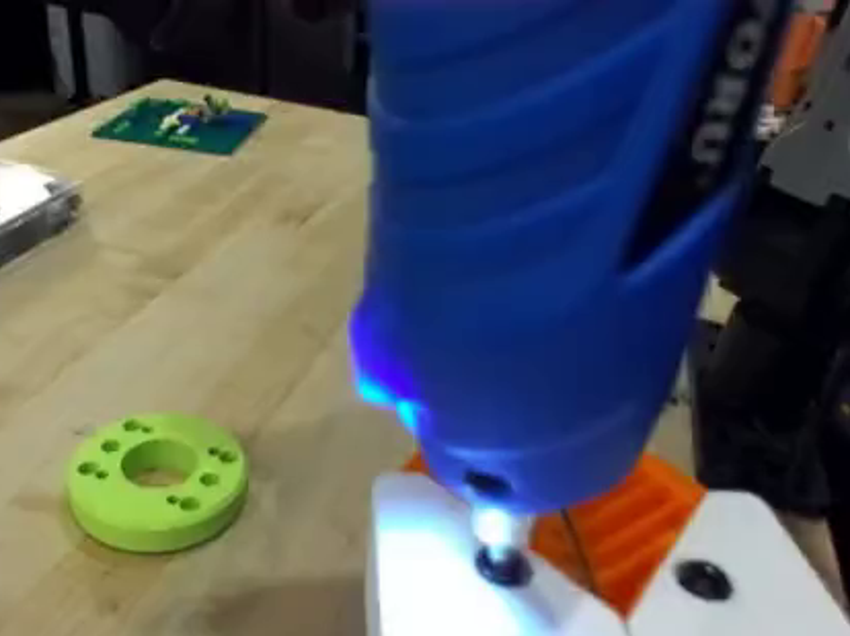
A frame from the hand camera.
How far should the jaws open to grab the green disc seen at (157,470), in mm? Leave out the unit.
86
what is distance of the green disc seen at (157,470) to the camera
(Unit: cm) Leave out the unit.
39.4
